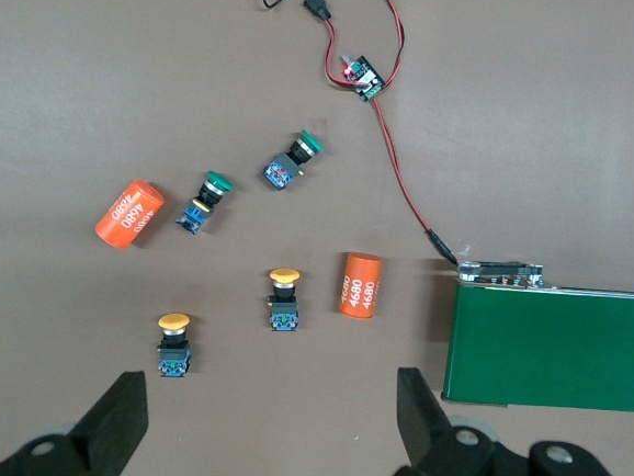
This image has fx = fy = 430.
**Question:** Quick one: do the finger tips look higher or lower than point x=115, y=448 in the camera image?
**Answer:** In the camera image, the finger tips appear higher than point x=115, y=448.

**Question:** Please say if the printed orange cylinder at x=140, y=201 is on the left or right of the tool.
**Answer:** Confirmed: left.

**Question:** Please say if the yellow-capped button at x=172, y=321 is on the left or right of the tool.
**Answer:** Confirmed: left.

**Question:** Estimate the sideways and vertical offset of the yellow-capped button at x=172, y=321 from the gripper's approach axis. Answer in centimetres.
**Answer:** To line the gripper up with the yellow-capped button at x=172, y=321 in its own frame, it should move 15.9 cm left and 10.8 cm down.

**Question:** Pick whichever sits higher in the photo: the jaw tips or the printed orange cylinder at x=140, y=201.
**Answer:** In the photo, the printed orange cylinder at x=140, y=201 appears higher than the jaw tips.

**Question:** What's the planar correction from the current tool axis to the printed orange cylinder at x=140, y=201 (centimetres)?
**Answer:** It's 18.8 cm left and 5.1 cm up in the gripper's frame.

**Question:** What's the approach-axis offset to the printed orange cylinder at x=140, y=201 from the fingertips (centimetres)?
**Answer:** 36.1 cm from the fingertips.

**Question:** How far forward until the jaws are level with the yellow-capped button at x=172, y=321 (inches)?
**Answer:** 15.0 in from the fingertips.

